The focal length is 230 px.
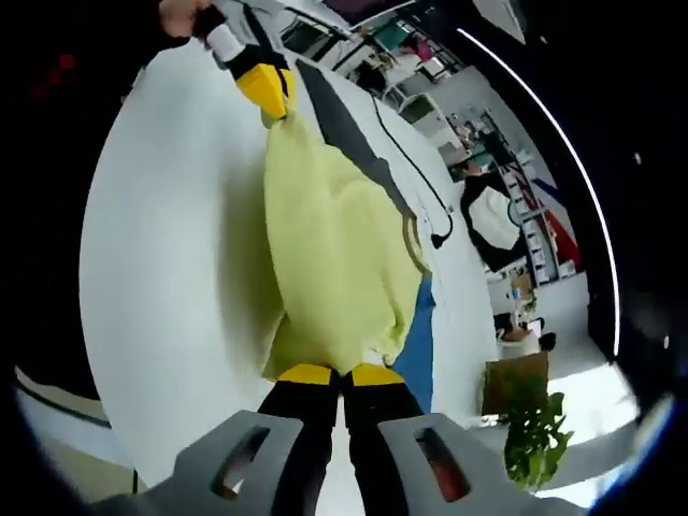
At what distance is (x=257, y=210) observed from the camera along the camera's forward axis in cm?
21.3

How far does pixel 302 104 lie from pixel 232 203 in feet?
0.841

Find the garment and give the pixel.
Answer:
(333, 269)

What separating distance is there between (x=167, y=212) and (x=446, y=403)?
0.555m

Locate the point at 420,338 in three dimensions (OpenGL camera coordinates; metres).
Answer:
(0.131, -0.134, -0.343)

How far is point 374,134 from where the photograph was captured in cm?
48.0

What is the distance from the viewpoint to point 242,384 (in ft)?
0.497

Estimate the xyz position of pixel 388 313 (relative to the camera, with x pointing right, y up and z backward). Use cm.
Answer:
(6.0, -7.2, -28.1)

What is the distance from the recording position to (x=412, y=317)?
33.6 centimetres

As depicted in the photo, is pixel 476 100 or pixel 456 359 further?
pixel 476 100

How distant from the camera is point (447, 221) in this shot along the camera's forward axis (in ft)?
2.166

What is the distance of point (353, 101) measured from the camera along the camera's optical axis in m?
0.479

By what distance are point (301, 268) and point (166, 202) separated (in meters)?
0.146

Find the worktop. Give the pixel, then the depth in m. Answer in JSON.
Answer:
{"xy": [161, 280], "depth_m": 0.132}

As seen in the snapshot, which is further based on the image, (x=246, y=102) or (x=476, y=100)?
(x=476, y=100)

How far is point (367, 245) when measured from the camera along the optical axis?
0.973 feet

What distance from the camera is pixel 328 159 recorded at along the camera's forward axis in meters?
0.308

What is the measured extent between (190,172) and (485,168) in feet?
13.742

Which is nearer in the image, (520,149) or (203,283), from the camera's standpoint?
(203,283)
